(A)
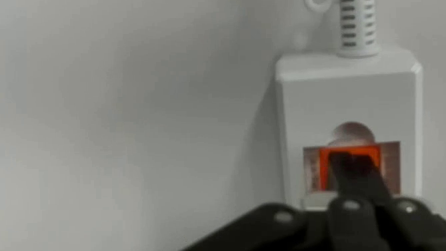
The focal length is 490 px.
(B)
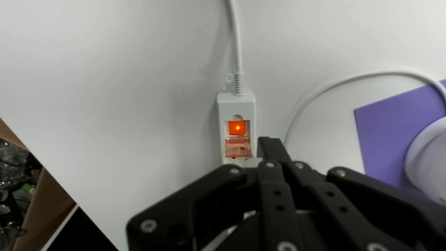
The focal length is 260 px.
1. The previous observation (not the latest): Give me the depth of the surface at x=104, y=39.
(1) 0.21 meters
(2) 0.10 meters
1
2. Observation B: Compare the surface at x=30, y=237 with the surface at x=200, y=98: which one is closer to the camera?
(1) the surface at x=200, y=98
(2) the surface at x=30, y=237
1
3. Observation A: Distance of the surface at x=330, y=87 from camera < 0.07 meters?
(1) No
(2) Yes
1
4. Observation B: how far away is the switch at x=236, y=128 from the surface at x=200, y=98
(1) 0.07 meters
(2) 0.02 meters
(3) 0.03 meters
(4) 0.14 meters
1
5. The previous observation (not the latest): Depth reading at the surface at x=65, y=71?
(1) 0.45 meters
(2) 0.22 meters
2
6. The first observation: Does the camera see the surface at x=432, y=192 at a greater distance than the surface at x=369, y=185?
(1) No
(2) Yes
2
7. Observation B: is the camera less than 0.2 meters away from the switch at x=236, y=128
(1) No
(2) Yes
1
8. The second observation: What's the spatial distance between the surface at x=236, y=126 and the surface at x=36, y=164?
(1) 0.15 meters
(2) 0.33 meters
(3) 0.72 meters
3
